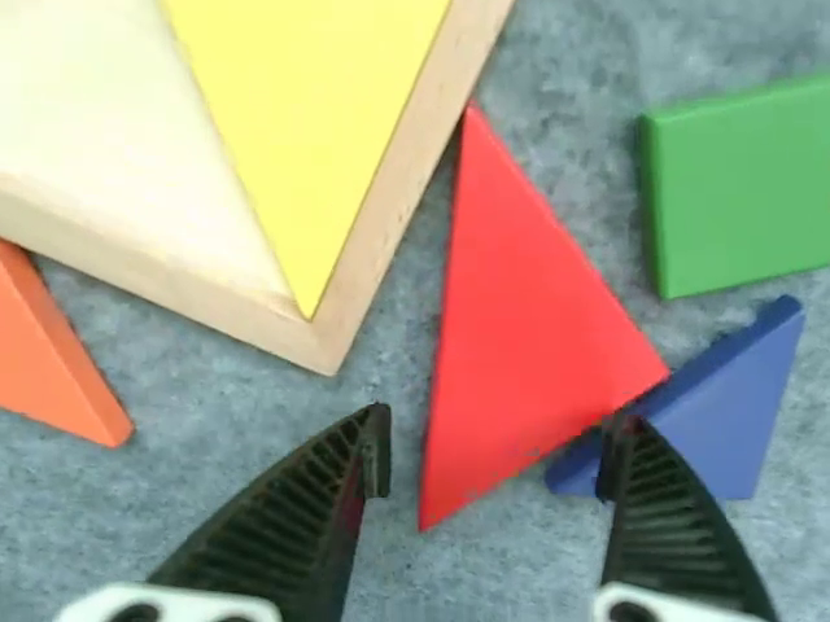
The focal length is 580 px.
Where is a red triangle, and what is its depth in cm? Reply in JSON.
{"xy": [520, 336], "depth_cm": 11.8}
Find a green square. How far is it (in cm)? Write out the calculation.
Position in the image: (739, 182)
Opposite edges: (723, 96), (759, 279)
Size in pixels = √((759 - 723)² + (279 - 96)²) = 187 px
True size ≈ 3.5 cm
Distance from the camera = focal length · true size / size in pixels = 580 · 3.5 / 187 = 10.9 cm
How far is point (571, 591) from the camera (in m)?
0.155
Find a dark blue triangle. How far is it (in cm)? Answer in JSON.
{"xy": [715, 415], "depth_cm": 12.3}
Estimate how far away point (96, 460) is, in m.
0.144
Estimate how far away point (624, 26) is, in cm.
10.5
